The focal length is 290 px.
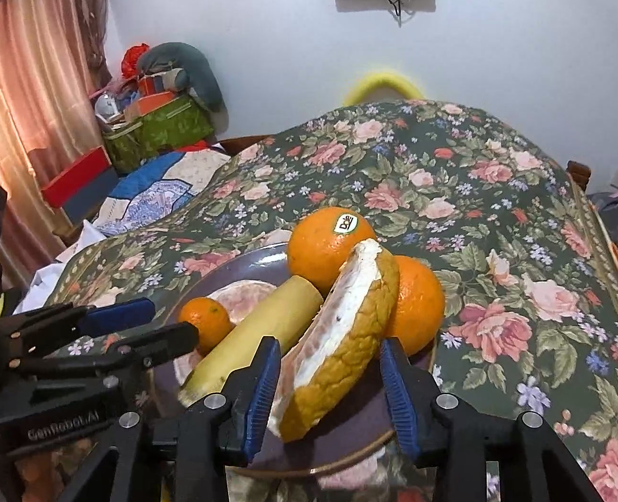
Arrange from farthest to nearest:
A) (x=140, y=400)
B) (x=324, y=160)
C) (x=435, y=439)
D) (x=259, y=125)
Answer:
(x=259, y=125) → (x=324, y=160) → (x=140, y=400) → (x=435, y=439)

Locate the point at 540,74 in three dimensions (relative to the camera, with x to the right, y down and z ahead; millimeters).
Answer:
(936, -772, 768)

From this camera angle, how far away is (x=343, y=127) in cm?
47.2

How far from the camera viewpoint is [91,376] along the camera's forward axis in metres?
0.09

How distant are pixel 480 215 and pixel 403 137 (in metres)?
0.20

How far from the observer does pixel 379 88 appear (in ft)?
3.72

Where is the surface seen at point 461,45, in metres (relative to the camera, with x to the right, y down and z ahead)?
(0.596, -0.863, 0.864)

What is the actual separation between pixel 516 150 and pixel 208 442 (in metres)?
0.51

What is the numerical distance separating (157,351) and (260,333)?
62 millimetres

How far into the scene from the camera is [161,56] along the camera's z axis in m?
1.18

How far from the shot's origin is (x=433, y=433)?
5.7 centimetres

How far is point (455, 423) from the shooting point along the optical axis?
5.6cm

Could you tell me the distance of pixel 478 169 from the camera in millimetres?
350

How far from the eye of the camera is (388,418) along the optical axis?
0.13 metres

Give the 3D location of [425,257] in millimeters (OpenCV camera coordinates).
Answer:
(97, 4, 234)

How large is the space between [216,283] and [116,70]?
213.2 cm

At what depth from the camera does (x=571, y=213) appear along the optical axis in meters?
0.28

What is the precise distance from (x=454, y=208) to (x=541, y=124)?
117.8 centimetres

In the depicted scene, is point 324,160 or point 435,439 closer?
point 435,439

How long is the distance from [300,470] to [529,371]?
0.484 ft

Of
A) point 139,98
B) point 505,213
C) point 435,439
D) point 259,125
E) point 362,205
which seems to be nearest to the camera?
point 435,439

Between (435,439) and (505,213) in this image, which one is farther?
(505,213)

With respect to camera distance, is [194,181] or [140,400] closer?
[140,400]
